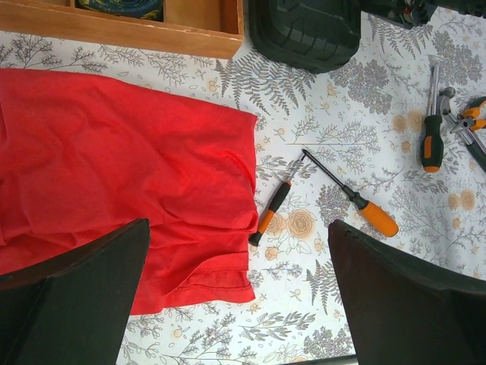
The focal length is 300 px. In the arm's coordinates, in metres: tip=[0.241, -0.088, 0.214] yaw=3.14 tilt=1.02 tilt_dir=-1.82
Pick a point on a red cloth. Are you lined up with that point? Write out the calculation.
Red cloth: pixel (102, 152)
Where the gripper would land if lowered vertically: (179, 218)
Error right in the picture ~ -0.077 m
Error up in the picture ~ 0.065 m
Picture right, in the arm's axes = (cos(yaw), sin(yaw)) = (cos(3.14), sin(3.14)) = (-1.000, 0.002)
Picture up, in the arm's axes = (-sin(yaw), cos(yaw)) = (-0.002, -1.000)
Move = error right * picture right + error up * picture up = -0.077 * (-1.000, 0.002) + 0.065 * (-0.002, -1.000) = (0.077, -0.065) m
Goal = tip + move = (0.241, -0.088) + (0.077, -0.065) = (0.318, -0.153) m
Distance to move = sqrt(0.077**2 + (-0.065)**2) = 0.101 m
Lined up (within 0.02 m)? 0.101 >= 0.02, so no
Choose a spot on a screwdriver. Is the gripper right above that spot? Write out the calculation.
Screwdriver: pixel (372, 212)
Where the gripper would land if lowered vertically: (179, 218)
Error right in the picture ~ 0.274 m
Error up in the picture ~ 0.006 m
Picture right, in the arm's axes = (cos(yaw), sin(yaw)) = (cos(3.14), sin(3.14)) = (-1.000, 0.002)
Picture up, in the arm's axes = (-sin(yaw), cos(yaw)) = (-0.002, -1.000)
Move = error right * picture right + error up * picture up = 0.274 * (-1.000, 0.002) + 0.006 * (-0.002, -1.000) = (-0.274, -0.005) m
Goal = tip + move = (0.241, -0.088) + (-0.274, -0.005) = (-0.033, -0.093) m
Distance to move = sqrt((-0.274)**2 + (-0.005)**2) = 0.274 m
Lined up (within 0.02 m)? 0.274 >= 0.02, so no
